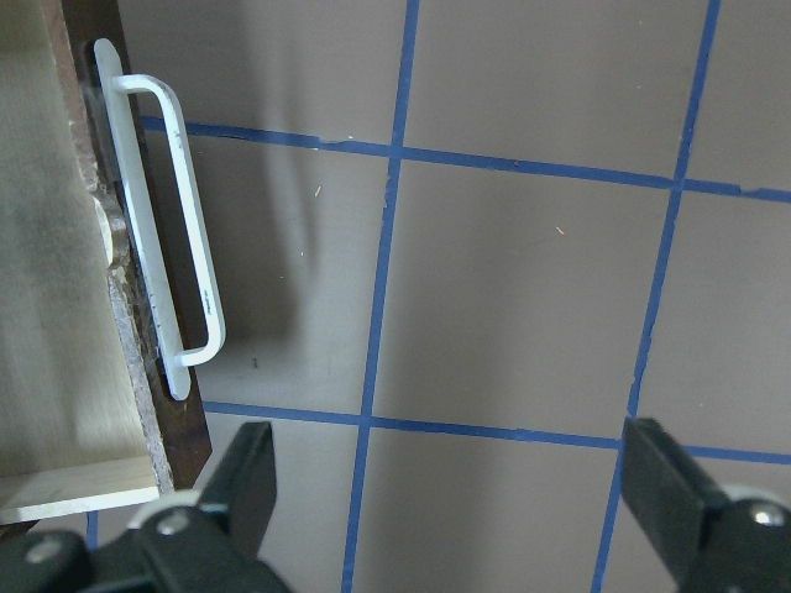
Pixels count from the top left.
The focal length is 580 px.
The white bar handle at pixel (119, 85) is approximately 3.6 cm in width.
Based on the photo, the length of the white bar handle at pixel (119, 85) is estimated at 16.2 cm.
